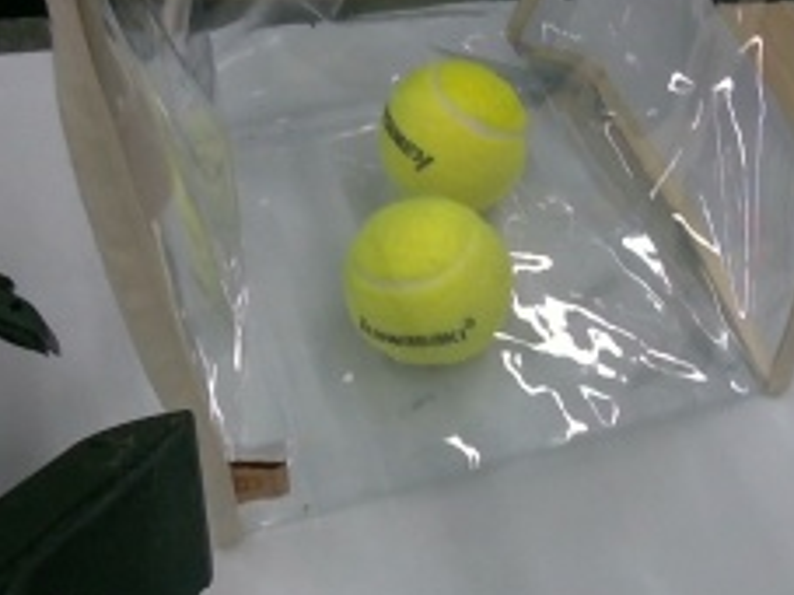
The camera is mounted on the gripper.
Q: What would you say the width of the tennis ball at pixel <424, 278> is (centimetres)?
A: around 6.4 cm
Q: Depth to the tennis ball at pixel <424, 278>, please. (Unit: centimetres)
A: around 27.6 cm
